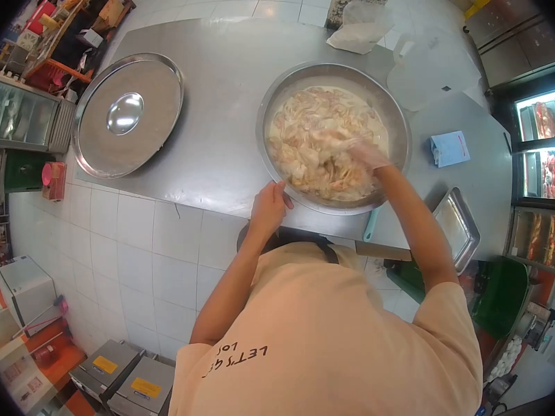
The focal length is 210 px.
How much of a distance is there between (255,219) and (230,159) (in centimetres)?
23.7

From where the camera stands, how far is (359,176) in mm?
428

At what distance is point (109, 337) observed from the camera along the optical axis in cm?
135.4

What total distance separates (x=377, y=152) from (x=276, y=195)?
22.5 centimetres

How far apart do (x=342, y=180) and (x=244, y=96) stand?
371 millimetres

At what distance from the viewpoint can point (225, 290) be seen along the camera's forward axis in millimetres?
360

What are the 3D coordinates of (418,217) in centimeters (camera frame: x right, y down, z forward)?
(26.0, 1.7, 33.1)

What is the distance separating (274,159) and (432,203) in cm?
53.8

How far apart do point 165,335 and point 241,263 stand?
1.69 meters

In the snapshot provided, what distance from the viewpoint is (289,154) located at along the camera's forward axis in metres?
0.47

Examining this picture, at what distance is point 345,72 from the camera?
438 millimetres

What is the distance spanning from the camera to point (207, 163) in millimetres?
556

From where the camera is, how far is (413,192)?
0.34 meters

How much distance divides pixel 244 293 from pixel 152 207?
4.319ft

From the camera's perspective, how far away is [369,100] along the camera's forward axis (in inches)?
19.32

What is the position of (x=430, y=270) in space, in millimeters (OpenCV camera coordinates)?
(282, 114, 306)

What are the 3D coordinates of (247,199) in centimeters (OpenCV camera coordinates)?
(-8.3, -2.4, 57.8)

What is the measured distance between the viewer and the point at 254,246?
1.241 ft
